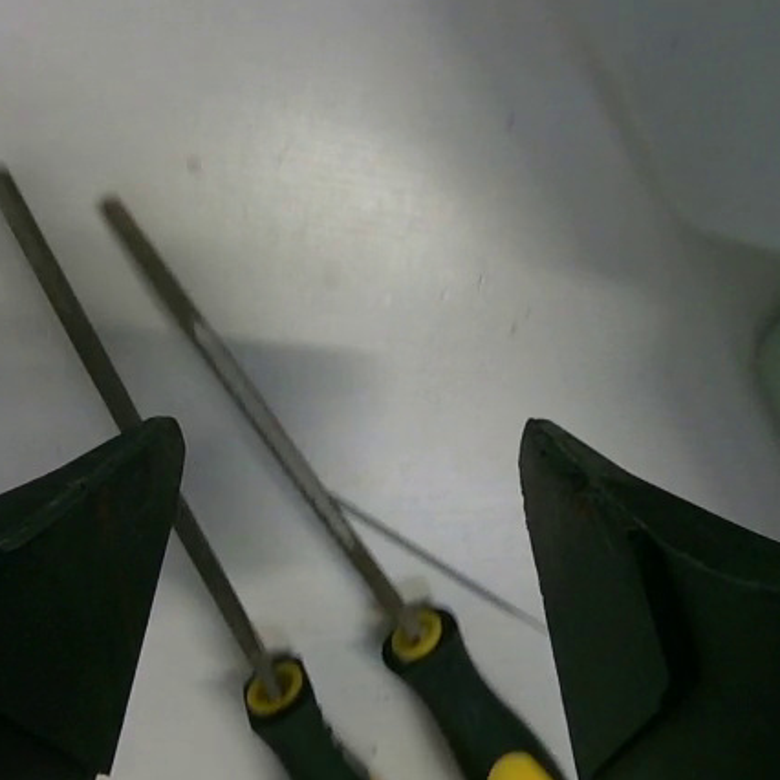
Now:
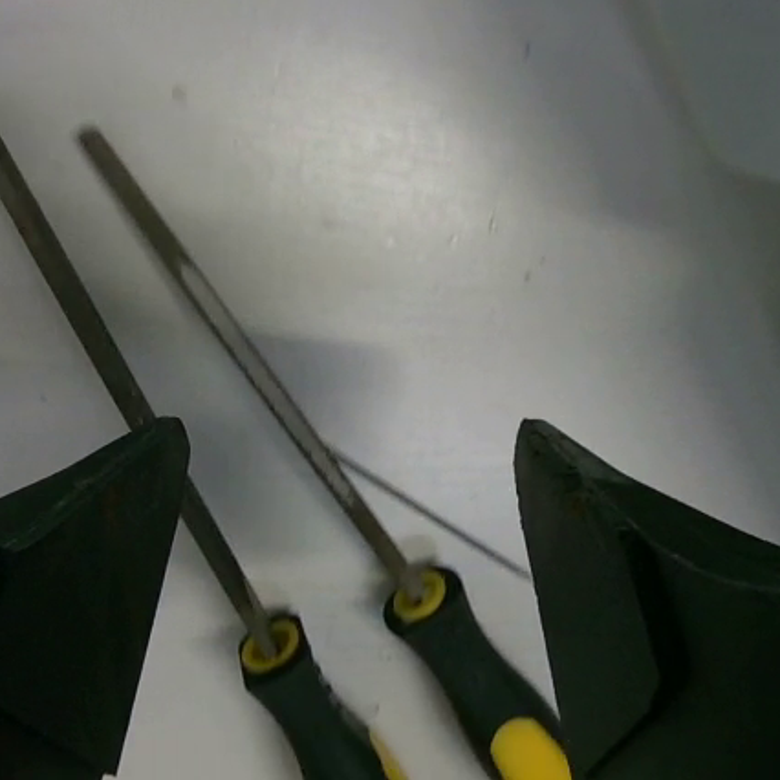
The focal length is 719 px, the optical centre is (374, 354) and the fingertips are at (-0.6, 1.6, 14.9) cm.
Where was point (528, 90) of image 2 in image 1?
[512, 159]
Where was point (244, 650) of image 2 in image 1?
[249, 692]
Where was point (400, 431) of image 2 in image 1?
[395, 473]
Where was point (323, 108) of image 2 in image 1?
[325, 177]
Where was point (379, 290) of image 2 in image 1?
[377, 343]
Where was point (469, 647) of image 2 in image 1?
[465, 685]
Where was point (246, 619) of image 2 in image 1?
[252, 660]
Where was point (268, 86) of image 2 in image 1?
[275, 157]
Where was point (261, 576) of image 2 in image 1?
[264, 619]
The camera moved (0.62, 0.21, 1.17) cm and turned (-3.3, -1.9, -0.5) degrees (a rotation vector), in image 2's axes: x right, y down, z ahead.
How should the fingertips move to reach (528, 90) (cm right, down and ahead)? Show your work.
Same point in image 1: (512, 159)
Lens distortion: small
Corrected for the turn = (512, 159) rotated by (3.3, 1.9, 0.5) degrees = (541, 114)
Shift in y = 114 - 90 = 24 px
Pixels from centre = 114 - 354 = -240 px
Depth = (focal length · move down - pixels from centre · move ahead) / shift = (719 · 0.21 - (-240) · 1.17) / 24 = (150.99 - (-280.8)) / 24 = 431.79 / 24 = 18.0 cm
Right of the camera = (x - centre x) · depth / focal length = (528 - 374) · 18.0 / 719 = 3.9 cm
Down from the camera = (y - centre y) · depth / focal length = (90 - 354) · 18.0 / 719 = -6.6 cm
From the fingertips = (right, down, depth) - fingertips = (3.9, -6.6, 18.0) - (-0.6, 1.6, 14.9) = (4.5, -8.2, 3.1) cm
If I closed now, would that point be between the fingertips? no
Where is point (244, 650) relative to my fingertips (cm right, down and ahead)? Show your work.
Same point in image 1: (249, 692)
Lens distortion: small
Corrected for the turn = (249, 692) rotated by (3.3, 1.9, 0.5) degrees = (274, 640)
Shift in x = 274 - 244 = 30 px
Pixels from centre = 274 - 374 = -100 px
Depth = (focal length · move right - pixels from centre · move ahead) / shift = (719 · 0.62 - (-100) · 1.17) / 30 = (445.78 - (-117)) / 30 = 562.78 / 30 = 18.8 cm
Right of the camera = (x - centre x) · depth / focal length = (244 - 374) · 18.8 / 719 = -3.4 cm
Down from the camera = (y - centre y) · depth / focal length = (650 - 354) · 18.8 / 719 = 7.7 cm
From the fingertips = (right, down, depth) - fingertips = (-3.4, 7.7, 18.8) - (-0.6, 1.6, 14.9) = (-2.8, 6.1, 3.9) cm
If I closed now, would that point be between the fingertips? no
